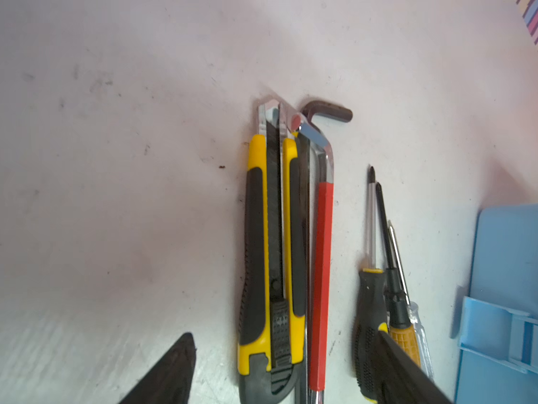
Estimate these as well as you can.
### which one's closer to the fingertips, the dark hex key located at (329, 111) or the yellow-and-black utility knife located at (270, 261)?
yellow-and-black utility knife

### Answer left or right: which side of the red hex key located at (321, 279) is the hand on in the photo?
left

